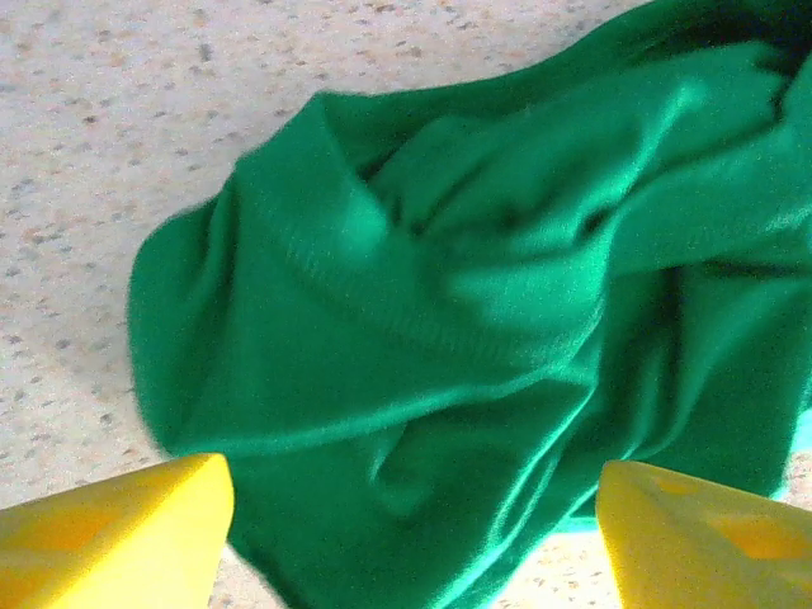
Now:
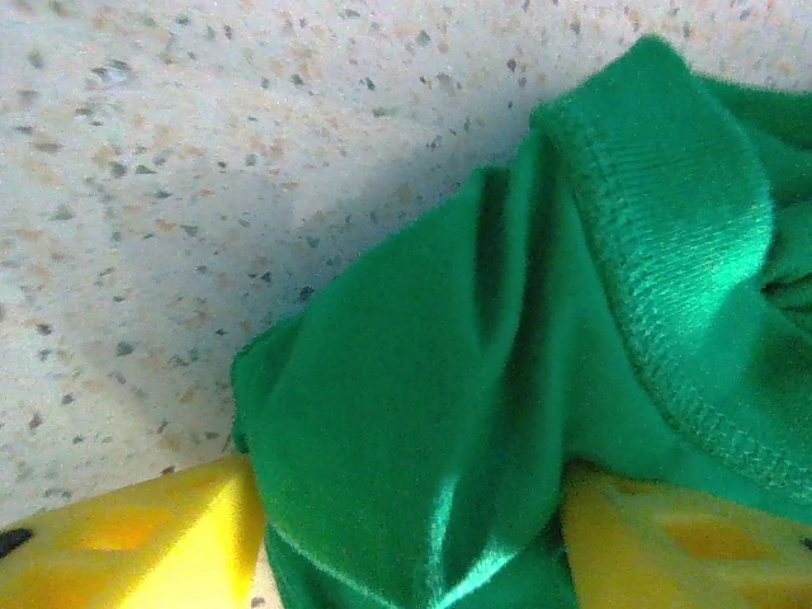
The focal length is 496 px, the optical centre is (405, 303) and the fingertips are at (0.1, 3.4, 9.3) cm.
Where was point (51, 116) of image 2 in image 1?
out of view
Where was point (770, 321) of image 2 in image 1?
[420, 254]
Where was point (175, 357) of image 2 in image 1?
[94, 344]
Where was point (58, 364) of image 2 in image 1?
[25, 359]
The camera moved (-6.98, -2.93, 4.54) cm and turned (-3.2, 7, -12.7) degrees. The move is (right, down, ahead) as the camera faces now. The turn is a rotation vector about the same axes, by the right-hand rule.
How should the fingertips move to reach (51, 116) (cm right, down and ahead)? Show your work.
In image 1: out of view, so can't triangulate
Depth by eye ≈ 8.1 cm
Right of the camera = (x − centre x) × depth ÷ focal length = (51 − 405) × 8.1 ÷ 496 = -5.8 cm
Down from the camera = (y − centre y) × depth ÷ focal length = (116 − 303) × 8.1 ÷ 496 = -3.1 cm
From the fingertips = (right, down, depth) − fingertips = (-5.8, -3.1, 8.1) − (0.1, 3.4, 9.3) = (-5.9, -6.5, -1.2) cm
Between the fingers? no
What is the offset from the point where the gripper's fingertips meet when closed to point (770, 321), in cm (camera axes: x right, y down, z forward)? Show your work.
In image 1: (420, 254)
Lens distortion: small
Corrected for the turn = (420, 254) rotated by (3.2, -7, 12.7) degrees = (373, 224)
Disparity in x = 373 − 770 = -397 px
Pixels from centre = 373 − 405 = -32 px
Depth = (focal length × move right − pixels from centre × move ahead) ÷ disparity = (496 × (-6.98) − (-32) × 4.54) ÷ (-397) = (-3462.08 − (-145.28)) ÷ (-397) = -3316.8 ÷ (-397) = 8.4 cm
Right of the camera = (x − centre x) × depth ÷ focal length = (770 − 405) × 8.4 ÷ 496 = 6.2 cm
Down from the camera = (y − centre y) × depth ÷ focal length = (321 − 303) × 8.4 ÷ 496 = 0.3 cm
From the fingertips = (right, down, depth) − fingertips = (6.2, 0.3, 8.4) − (0.1, 3.4, 9.3) = (6.1, -3.1, -0.9) cm
Between the fingers? no
